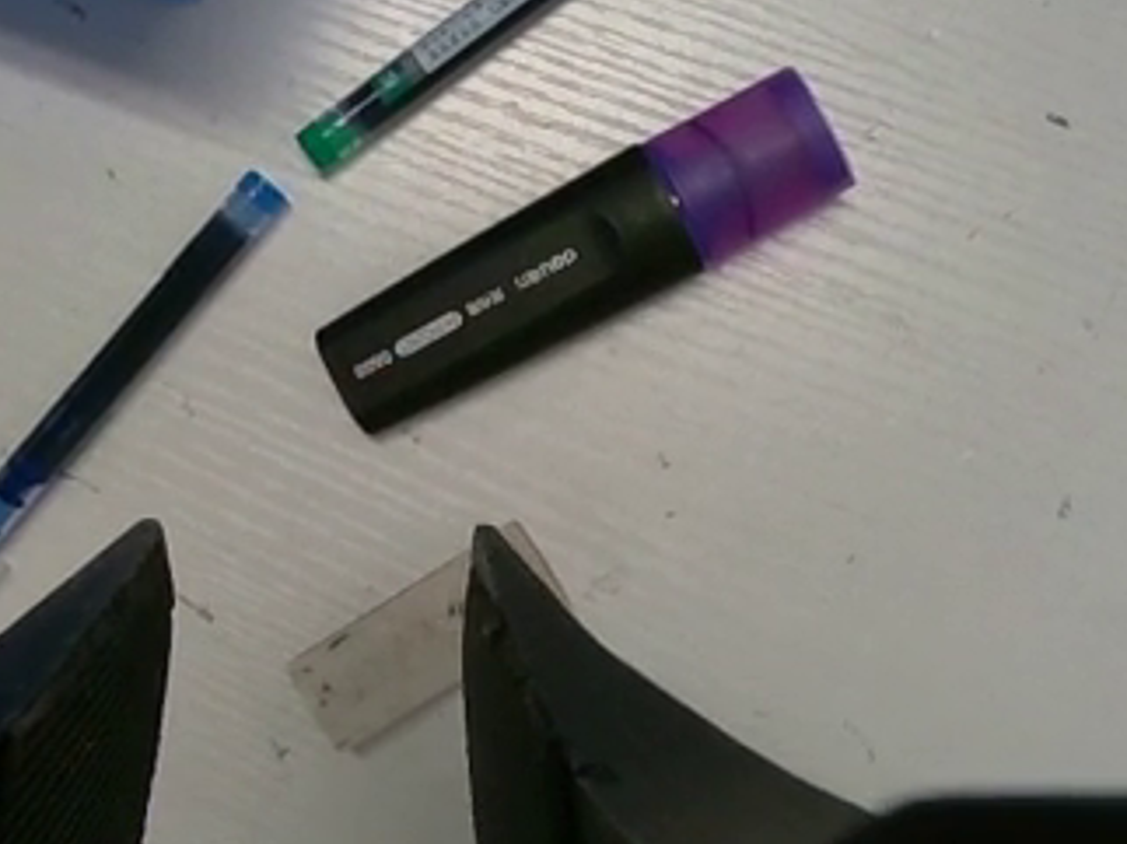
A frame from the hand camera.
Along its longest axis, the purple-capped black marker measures 104 mm.
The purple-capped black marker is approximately 25 mm in width.
